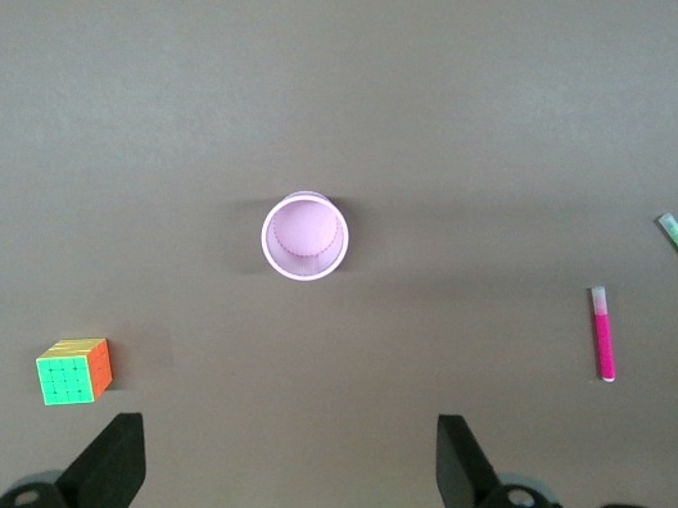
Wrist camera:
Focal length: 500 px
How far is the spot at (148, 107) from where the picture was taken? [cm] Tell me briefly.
Looks like 57.3 cm.
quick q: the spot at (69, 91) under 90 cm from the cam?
Yes
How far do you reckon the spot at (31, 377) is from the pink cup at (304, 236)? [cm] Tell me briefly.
Around 40.3 cm, point to point.
